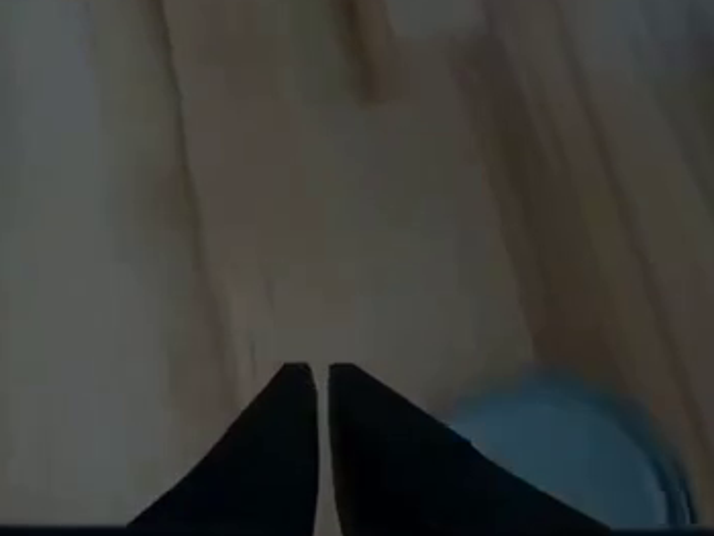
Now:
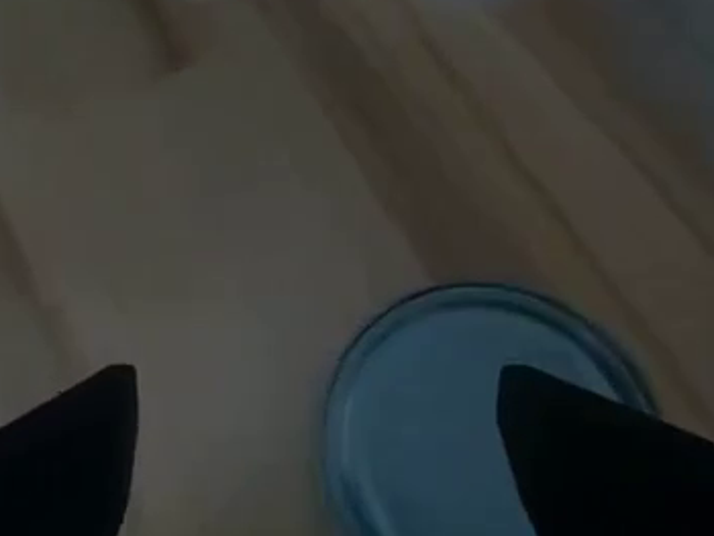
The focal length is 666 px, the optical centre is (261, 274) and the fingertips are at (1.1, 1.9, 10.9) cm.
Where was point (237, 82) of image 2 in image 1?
[415, 122]
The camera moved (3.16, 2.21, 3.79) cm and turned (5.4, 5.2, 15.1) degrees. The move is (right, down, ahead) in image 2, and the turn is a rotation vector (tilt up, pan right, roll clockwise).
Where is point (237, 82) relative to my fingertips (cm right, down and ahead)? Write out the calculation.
In image 1: (415, 122)
Lens distortion: small
Without the rotation = (415, 122) rotated by (-5.4, -5.2, -15.1) degrees = (316, 162)
Disparity in y = 162 - 82 = 80 px
Pixels from centre = 162 - 274 = -112 px
Depth = (focal length * move down - pixels from centre * move ahead) / disparity = (666 * 2.21 - (-112) * 3.79) / 80 = (1471.86 - (-424.48)) / 80 = 1896.34 / 80 = 23.7 cm
Right of the camera = (x - centre x) * depth / focal length = (237 - 261) * 23.7 / 666 = -0.9 cm
Down from the camera = (y - centre y) * depth / focal length = (82 - 274) * 23.7 / 666 = -6.8 cm
Offset = (right, down, depth) - fingertips = (-0.9, -6.8, 23.7) - (1.1, 1.9, 10.9) = (-2.0, -8.7, 12.8) cm
Between the fingers? no
